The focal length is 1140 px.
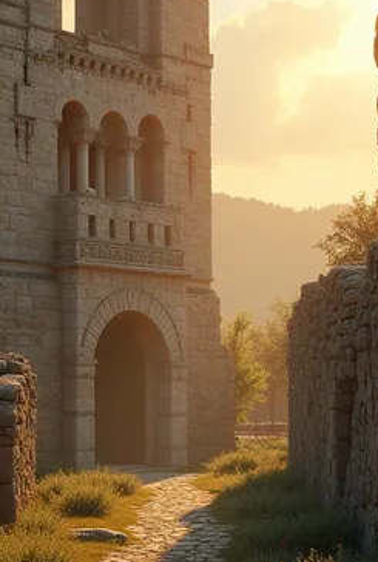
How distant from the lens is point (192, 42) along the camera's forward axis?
27.5m

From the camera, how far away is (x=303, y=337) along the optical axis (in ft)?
57.8

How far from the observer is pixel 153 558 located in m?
11.6

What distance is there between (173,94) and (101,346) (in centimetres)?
624

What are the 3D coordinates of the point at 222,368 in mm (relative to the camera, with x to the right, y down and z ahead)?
(813, 2092, 27236)

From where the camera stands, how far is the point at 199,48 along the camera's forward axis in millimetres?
27659

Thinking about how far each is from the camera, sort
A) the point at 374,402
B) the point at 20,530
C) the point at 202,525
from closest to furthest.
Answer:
the point at 374,402
the point at 20,530
the point at 202,525

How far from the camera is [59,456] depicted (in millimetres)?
22576

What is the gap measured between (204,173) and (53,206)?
214 inches

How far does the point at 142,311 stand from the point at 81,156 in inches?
141

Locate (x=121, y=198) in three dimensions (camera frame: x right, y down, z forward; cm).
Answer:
(-147, -179, 2457)

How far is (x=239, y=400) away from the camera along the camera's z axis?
38655 millimetres

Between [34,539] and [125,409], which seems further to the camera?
[125,409]

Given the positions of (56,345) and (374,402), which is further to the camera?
(56,345)

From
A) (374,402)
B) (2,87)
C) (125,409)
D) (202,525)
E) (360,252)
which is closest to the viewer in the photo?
(374,402)

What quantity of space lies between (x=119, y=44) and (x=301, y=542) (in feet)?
56.3

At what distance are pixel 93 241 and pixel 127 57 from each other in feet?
16.3

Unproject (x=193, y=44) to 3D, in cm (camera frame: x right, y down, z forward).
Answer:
(11, -572, 2753)

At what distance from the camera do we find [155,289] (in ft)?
81.9

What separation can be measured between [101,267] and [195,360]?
4.51 m

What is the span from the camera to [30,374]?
16.5 metres

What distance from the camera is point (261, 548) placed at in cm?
1092

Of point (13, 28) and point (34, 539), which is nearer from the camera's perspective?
point (34, 539)
